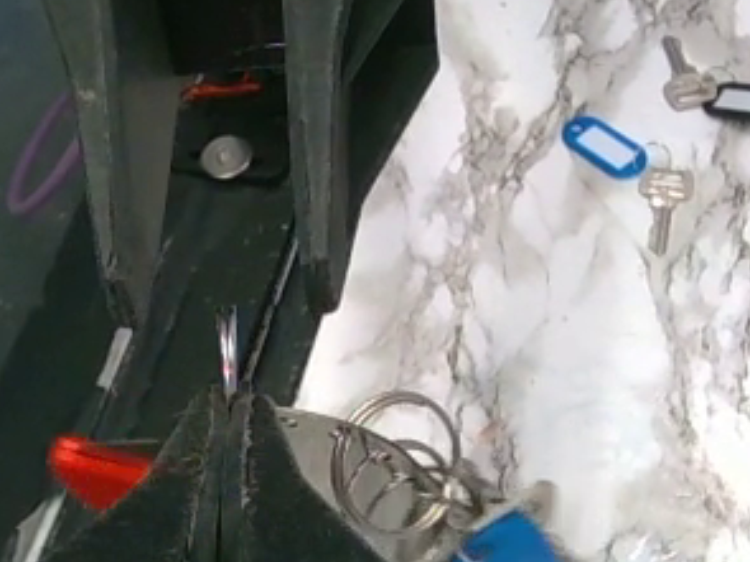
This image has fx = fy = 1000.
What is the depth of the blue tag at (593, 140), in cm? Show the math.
Physical size: about 4.7 cm
Endpoints: (567, 122), (641, 172)
Apparent size = sqrt((641 - 567)^2 + (172 - 122)^2) = 89 px
Distance = focal length * physical size / apparent size = 1000 * 4.7 / 89 = 52.8 cm
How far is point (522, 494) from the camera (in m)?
0.420
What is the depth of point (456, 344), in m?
0.465
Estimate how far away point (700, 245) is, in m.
0.467
